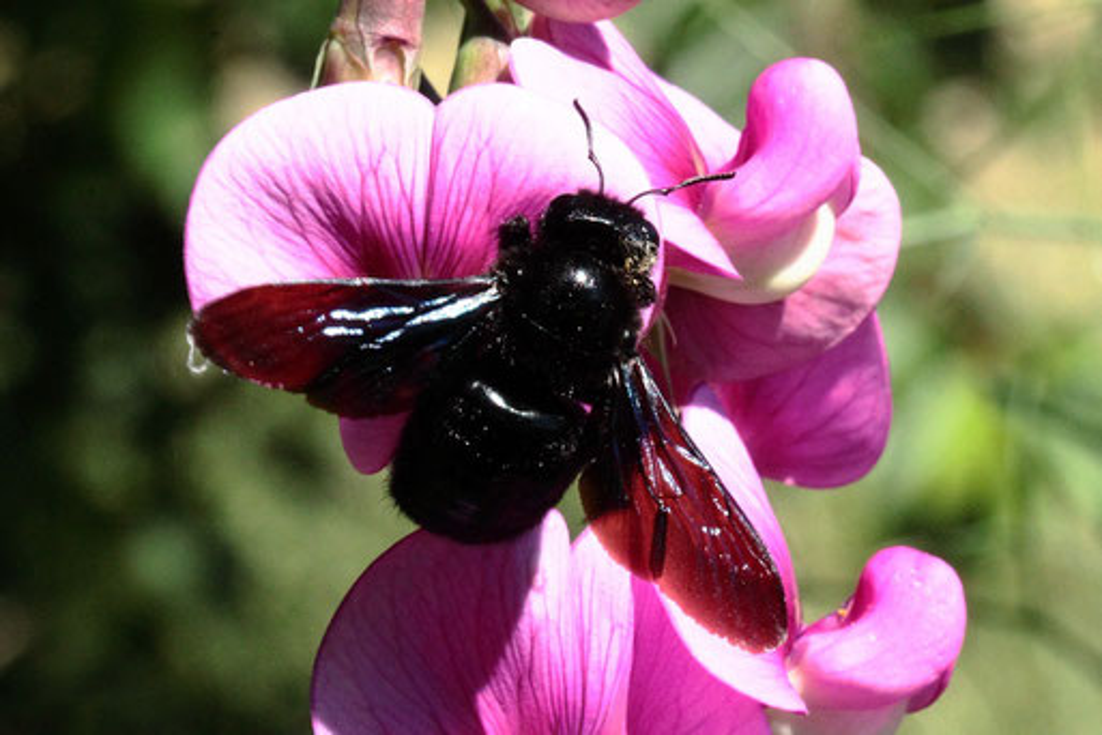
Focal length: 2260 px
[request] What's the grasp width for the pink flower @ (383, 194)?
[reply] 1.0 in
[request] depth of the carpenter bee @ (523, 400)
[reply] 5.2 in
